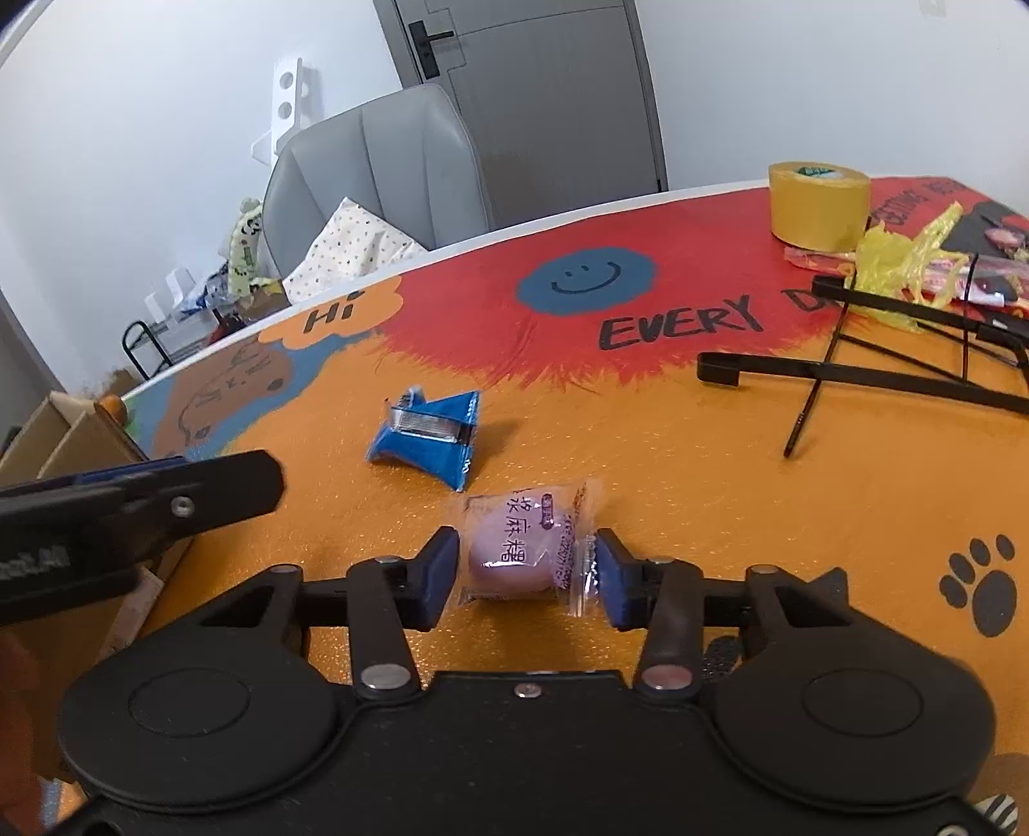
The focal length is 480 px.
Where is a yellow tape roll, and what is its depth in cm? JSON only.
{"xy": [820, 201], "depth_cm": 25.7}
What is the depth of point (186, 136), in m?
1.30
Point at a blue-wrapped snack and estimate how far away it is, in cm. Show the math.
Pixel: (430, 436)
Edges: (387, 414), (473, 443)
Size in the image = √((473 − 387)² + (443 − 414)²) = 91 px
Actual size ≈ 4.1 cm
Depth = focal length × actual size / size in the image = 480 × 4.1 / 91 = 21.6 cm
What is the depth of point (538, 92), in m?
1.46
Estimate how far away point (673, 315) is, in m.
0.27
